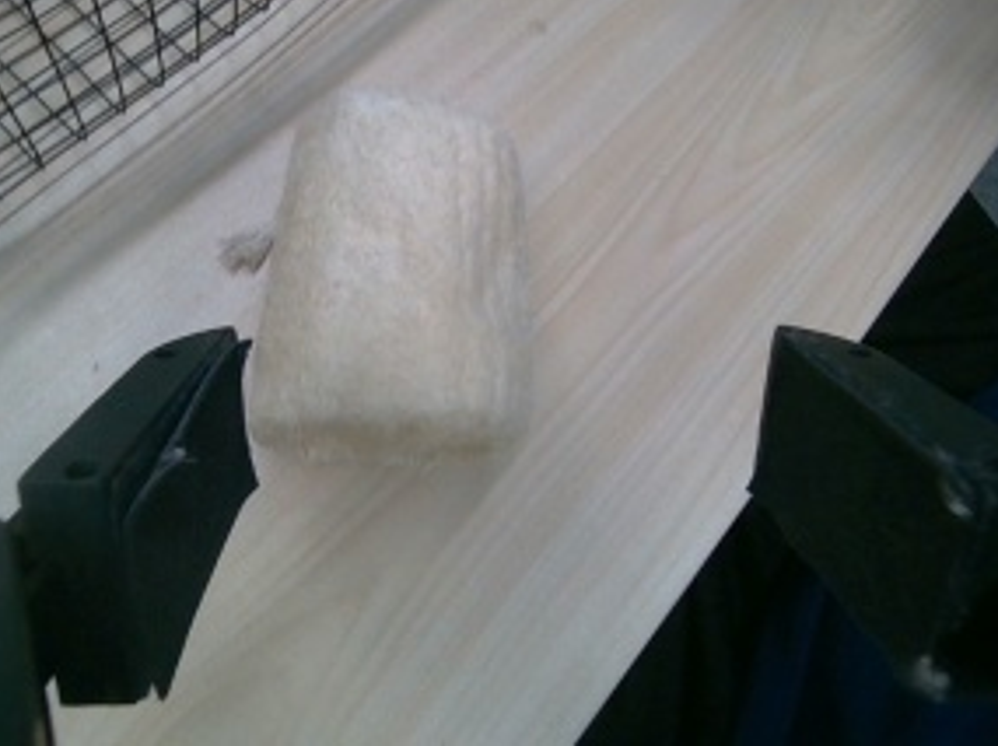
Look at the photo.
Query: Edge to edge, how wide is the pale sponge at pixel (x=390, y=337)? [cm]
Result: 5.6 cm
Query: Tell me the distance from the camera to the pale sponge at pixel (x=390, y=337). [cm]
Result: 15.3 cm
Query: longest dimension the pale sponge at pixel (x=390, y=337)
[cm]
Result: 8.0 cm
